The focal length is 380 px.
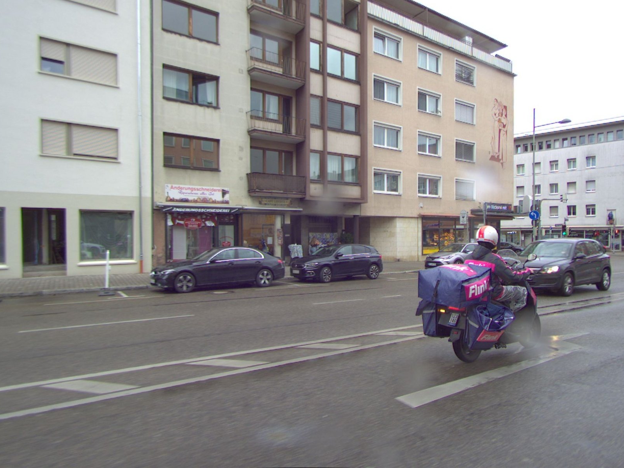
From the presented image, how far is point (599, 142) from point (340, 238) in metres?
43.5

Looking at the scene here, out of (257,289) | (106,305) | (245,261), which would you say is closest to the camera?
(106,305)

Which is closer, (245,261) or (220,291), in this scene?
(220,291)

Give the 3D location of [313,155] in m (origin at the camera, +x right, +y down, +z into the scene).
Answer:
(0.06, -4.22, 21.55)

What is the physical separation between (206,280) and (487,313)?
378 inches

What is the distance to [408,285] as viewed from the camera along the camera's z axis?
4.12 meters

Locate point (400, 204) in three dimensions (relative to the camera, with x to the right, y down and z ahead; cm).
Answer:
(581, -190, 2540)

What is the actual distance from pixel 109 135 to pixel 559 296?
665 inches

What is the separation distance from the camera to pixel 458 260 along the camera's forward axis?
181 inches

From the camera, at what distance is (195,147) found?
72.2ft

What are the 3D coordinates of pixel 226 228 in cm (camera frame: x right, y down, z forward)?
(-435, -27, 1928)

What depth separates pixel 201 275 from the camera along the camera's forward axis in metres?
12.5

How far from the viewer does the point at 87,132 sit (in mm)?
15345

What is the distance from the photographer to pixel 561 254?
11590mm

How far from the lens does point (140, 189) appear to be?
16376 millimetres

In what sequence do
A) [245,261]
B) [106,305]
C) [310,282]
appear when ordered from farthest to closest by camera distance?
[310,282] → [245,261] → [106,305]

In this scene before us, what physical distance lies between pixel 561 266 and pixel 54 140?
59.4 ft

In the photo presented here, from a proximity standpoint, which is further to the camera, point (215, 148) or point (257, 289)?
point (215, 148)

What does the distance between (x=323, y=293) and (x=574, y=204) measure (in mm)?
52159

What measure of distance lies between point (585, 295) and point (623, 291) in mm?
2196

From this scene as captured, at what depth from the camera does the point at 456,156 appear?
28.7 metres

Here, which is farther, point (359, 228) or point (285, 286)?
point (359, 228)

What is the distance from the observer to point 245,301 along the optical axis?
31.0 ft
